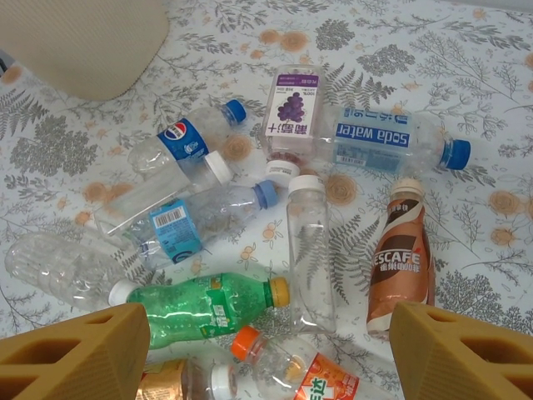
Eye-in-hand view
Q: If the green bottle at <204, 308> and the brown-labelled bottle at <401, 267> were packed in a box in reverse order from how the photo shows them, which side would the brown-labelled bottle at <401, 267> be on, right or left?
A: left
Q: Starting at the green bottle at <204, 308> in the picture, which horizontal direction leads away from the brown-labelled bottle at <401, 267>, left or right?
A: left
